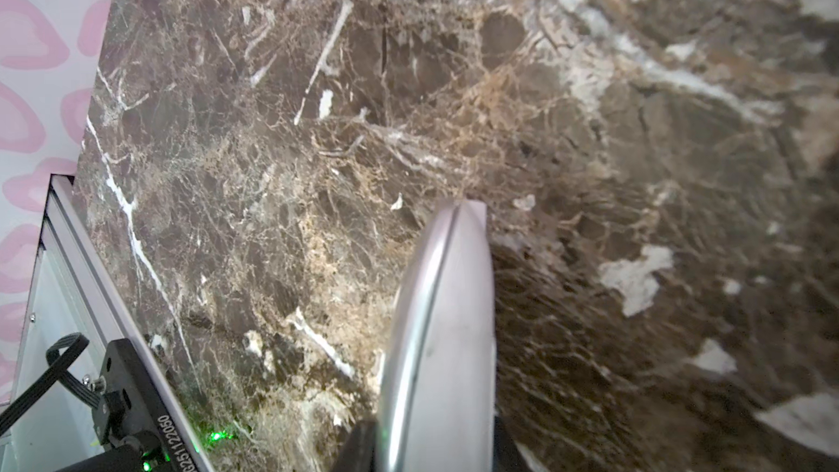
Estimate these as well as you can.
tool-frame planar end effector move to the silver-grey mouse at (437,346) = right by 0.3 centimeters / up by 3.7 centimeters
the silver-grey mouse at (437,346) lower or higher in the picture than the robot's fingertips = higher
